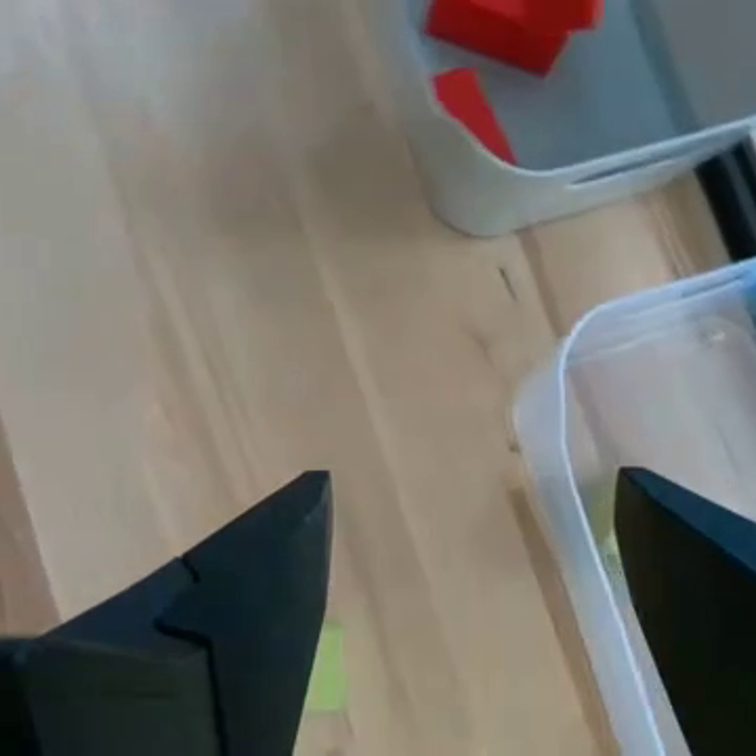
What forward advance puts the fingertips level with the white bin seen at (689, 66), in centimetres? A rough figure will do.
roughly 25 cm
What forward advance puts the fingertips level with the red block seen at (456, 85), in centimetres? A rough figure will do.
roughly 23 cm
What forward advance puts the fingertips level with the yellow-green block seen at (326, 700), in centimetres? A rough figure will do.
roughly 11 cm
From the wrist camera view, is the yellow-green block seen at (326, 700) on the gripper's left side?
yes
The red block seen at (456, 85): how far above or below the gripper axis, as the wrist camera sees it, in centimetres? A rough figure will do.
up 7 cm
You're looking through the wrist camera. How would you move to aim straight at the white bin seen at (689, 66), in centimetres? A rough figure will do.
right 12 cm; up 8 cm
